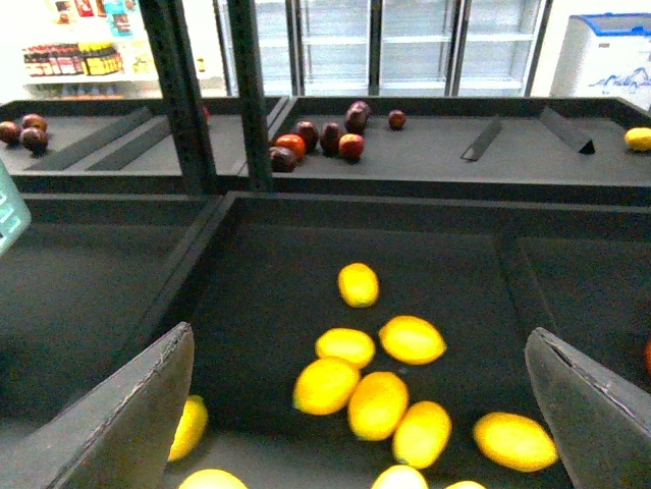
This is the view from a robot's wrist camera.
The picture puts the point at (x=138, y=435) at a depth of 7.5 cm.
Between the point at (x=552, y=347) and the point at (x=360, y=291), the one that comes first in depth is the point at (x=552, y=347).
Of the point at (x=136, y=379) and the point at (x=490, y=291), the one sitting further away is the point at (x=490, y=291).
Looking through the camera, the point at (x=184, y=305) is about 67.5 cm away.
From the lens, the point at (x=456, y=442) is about 49.2 cm away.
